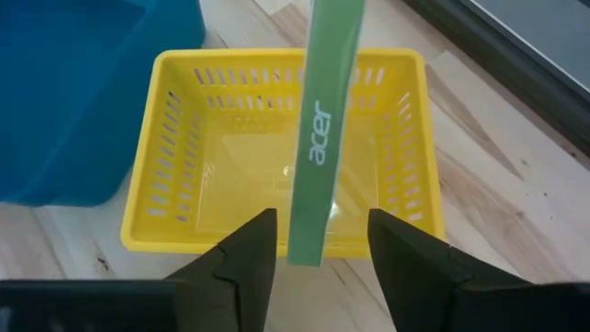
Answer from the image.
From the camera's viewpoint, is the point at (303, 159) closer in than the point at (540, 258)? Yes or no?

Yes

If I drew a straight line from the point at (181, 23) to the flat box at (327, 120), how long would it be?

17cm

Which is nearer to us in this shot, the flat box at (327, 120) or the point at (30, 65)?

The flat box at (327, 120)

